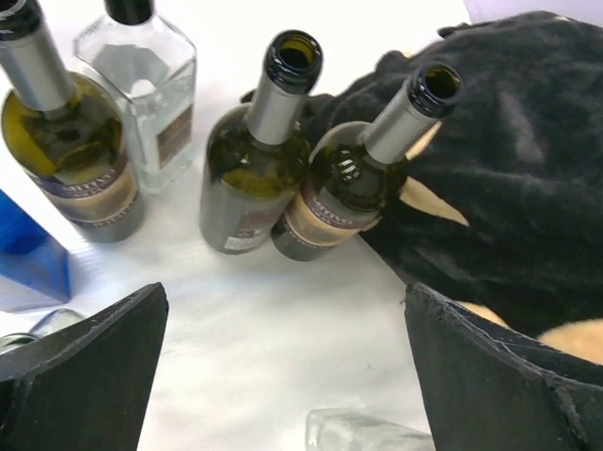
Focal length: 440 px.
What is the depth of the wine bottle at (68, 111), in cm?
25.9
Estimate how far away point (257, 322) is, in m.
0.46
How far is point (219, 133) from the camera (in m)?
0.29
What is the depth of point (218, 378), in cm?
43.9
